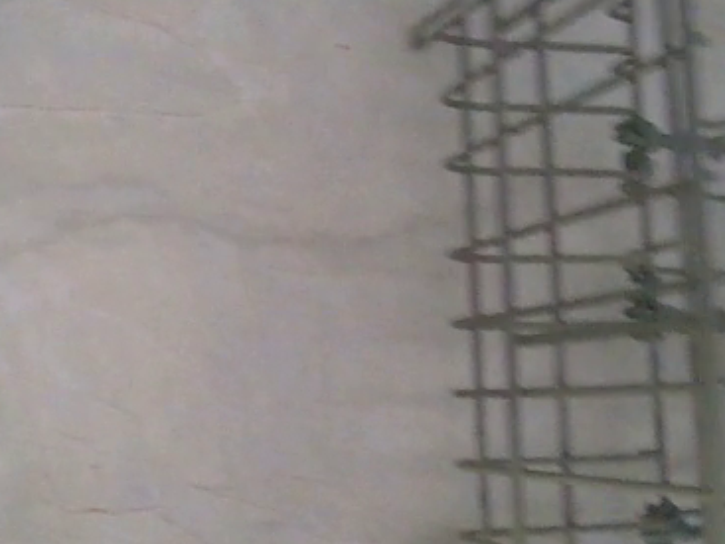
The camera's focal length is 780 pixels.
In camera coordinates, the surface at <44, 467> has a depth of 276 mm.
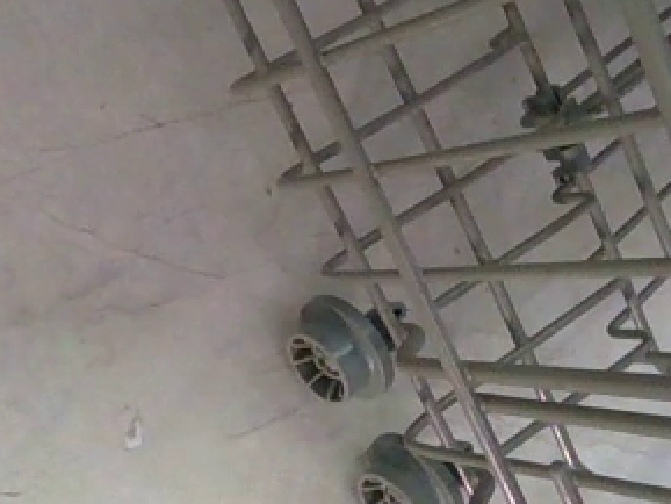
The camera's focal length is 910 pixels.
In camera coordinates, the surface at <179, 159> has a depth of 275 mm.
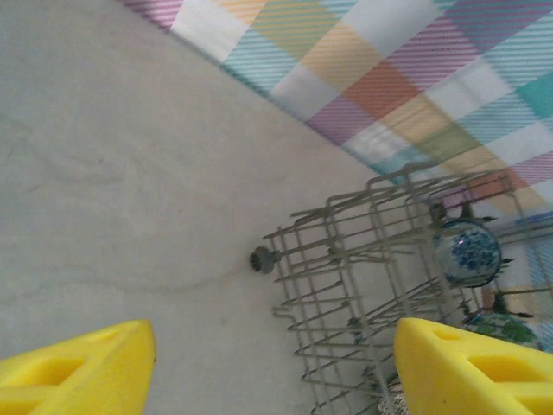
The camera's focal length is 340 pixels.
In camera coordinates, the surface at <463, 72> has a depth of 474 mm.
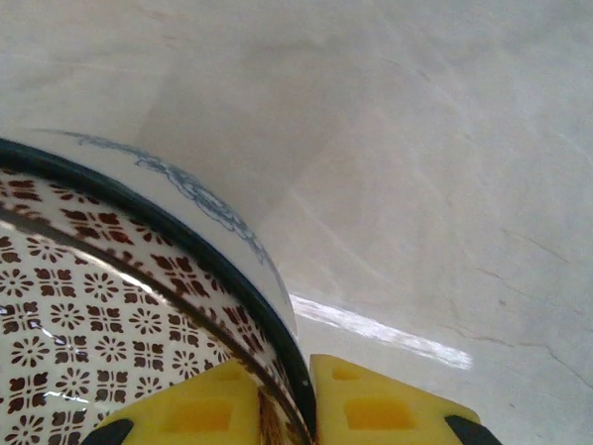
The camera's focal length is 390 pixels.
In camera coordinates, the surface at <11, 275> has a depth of 111 mm.
